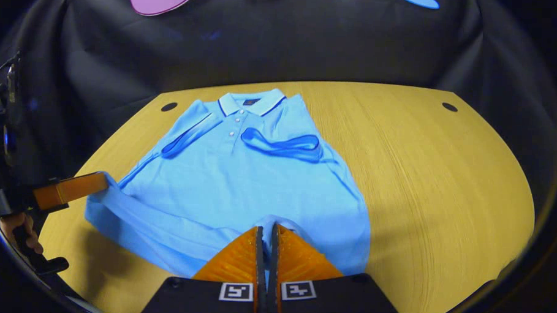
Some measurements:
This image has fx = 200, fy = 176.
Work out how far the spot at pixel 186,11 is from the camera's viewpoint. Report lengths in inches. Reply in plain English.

The distance from the camera to the spot at pixel 186,11 is 14.2 inches.

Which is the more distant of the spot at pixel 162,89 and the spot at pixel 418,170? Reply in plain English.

When the spot at pixel 162,89 and the spot at pixel 418,170 are compared by camera distance, the farther is the spot at pixel 162,89.

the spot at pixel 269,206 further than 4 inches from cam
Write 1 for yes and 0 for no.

1

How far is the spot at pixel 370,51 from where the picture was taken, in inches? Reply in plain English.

The distance between the lens and the spot at pixel 370,51 is 17.9 inches.

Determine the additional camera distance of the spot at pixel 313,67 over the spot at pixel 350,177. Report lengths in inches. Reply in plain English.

The distance from the camera to the spot at pixel 313,67 exceeds that to the spot at pixel 350,177 by 10.5 inches.

